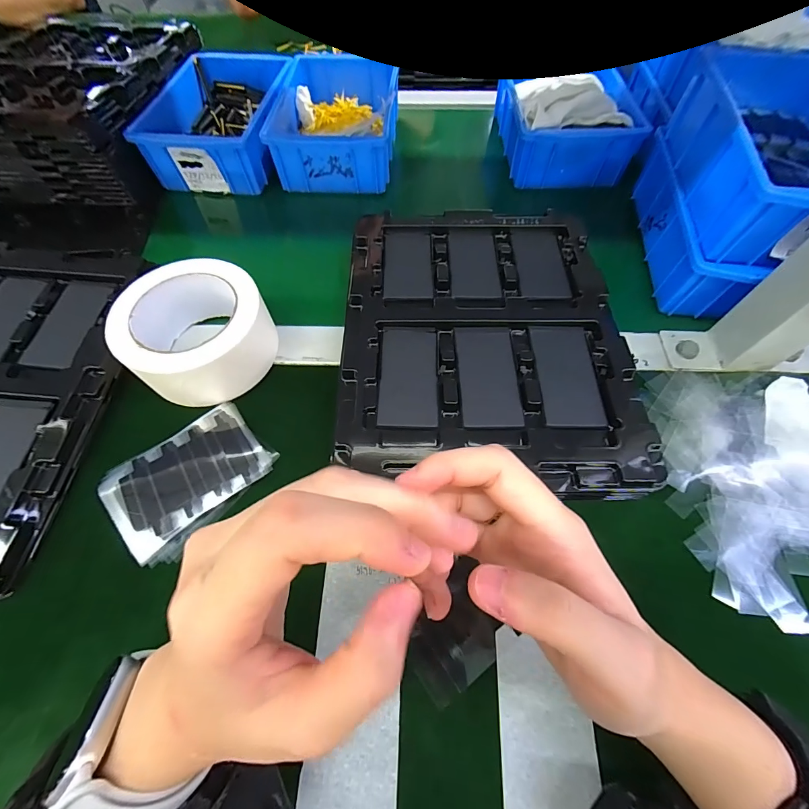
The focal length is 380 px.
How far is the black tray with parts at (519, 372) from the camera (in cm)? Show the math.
Edge pixels: (332, 451), (663, 451)
Physical span ≈ 27.7 cm
Span in the image = 663 - 332 = 331 px
Depth = focal length * physical span / span in the image = 380 * 27.7 / 331 = 31.8 cm
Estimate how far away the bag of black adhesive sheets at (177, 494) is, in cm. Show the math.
Edge pixels: (120, 537), (246, 423)
Physical span ≈ 12.6 cm
Span in the image = sqrt((246 - 120)^2 + (537 - 423)^2) = 170 px
Depth = focal length * physical span / span in the image = 380 * 12.6 / 170 = 28.2 cm
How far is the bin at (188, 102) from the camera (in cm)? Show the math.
Edge pixels: (125, 136), (290, 58)
Physical span ≈ 23.1 cm
Span in the image = sqrt((290 - 125)^2 + (136 - 58)^2) = 183 px
Depth = focal length * physical span / span in the image = 380 * 23.1 / 183 = 48.0 cm
